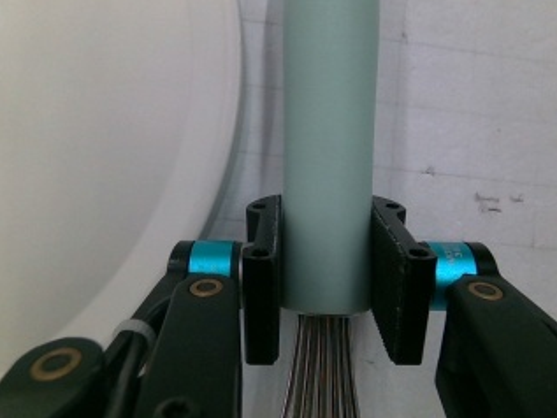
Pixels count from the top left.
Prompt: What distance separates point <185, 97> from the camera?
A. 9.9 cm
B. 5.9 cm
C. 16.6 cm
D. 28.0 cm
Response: A

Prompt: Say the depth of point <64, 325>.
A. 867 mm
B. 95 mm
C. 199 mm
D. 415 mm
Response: B

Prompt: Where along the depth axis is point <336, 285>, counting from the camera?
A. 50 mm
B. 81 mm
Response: B

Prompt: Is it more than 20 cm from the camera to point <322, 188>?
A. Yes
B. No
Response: B

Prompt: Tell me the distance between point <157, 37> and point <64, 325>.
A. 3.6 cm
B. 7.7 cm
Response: B

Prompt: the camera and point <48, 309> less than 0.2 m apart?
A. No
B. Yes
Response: B

